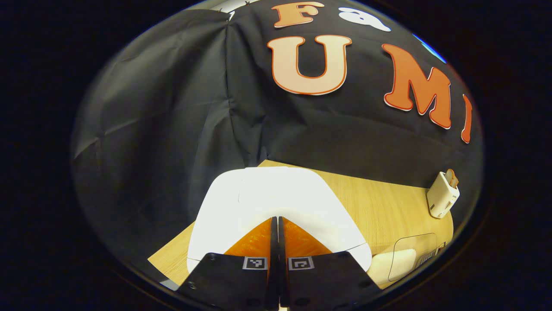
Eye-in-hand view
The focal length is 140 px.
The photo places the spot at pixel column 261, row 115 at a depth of 656 millimeters.
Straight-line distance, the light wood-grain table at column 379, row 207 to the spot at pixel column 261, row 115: 702 millimeters.
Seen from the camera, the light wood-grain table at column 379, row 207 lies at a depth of 383 millimeters.
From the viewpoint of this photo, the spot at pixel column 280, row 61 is 442 millimeters away.
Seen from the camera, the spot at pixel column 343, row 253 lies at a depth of 65 millimeters.
